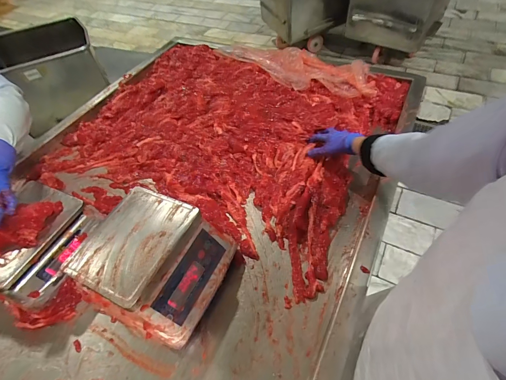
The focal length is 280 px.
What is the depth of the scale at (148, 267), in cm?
53.5
